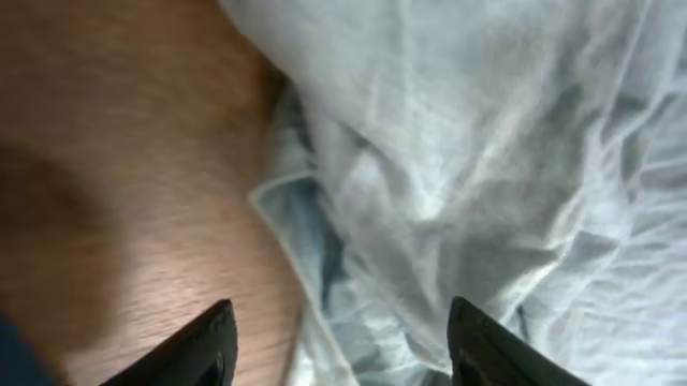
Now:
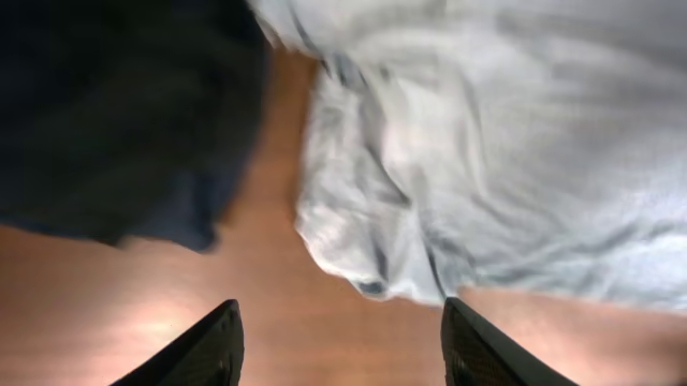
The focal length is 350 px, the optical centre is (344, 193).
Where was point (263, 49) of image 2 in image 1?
out of view
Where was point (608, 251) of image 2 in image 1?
out of view
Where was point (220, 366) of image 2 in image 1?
on the gripper
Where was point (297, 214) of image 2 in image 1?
out of view
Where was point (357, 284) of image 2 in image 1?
out of view
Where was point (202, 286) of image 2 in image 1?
out of view
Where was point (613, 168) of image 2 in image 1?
out of view
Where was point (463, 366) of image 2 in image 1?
on the gripper
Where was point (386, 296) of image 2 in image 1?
out of view
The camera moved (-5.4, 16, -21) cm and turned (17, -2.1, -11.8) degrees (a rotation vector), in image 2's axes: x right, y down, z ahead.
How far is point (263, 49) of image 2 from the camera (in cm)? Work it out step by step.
Same point in image 1: out of view, so can't triangulate
Estimated depth: about 28.3 cm
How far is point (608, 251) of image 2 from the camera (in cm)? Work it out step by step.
Same point in image 1: out of view, so can't triangulate
Estimated depth: about 37.5 cm
